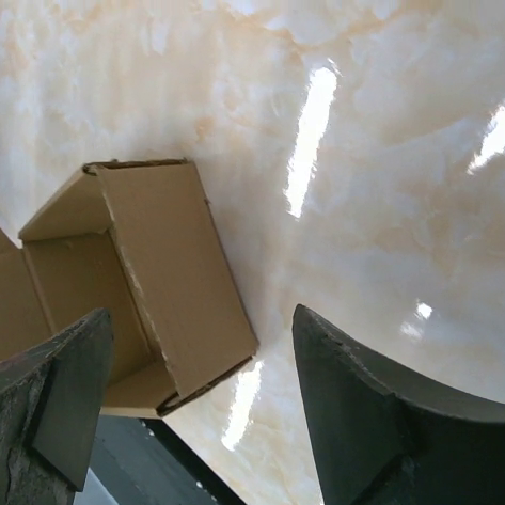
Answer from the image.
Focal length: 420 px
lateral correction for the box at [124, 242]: Left 3.5 cm.
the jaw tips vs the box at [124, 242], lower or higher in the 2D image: Lower.
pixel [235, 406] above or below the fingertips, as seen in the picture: Below.
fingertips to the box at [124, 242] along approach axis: 4.3 cm.
